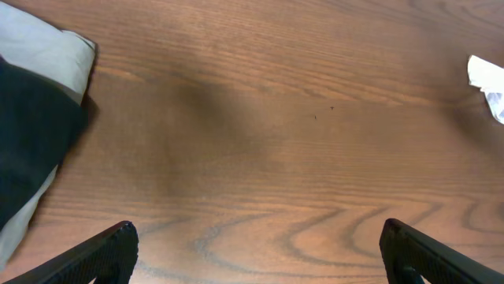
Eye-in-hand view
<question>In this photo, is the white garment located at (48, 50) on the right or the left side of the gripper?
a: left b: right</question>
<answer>a</answer>
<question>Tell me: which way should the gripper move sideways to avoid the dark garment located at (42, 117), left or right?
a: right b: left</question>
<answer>a</answer>
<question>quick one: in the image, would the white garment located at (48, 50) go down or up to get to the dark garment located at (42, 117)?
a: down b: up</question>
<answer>a</answer>
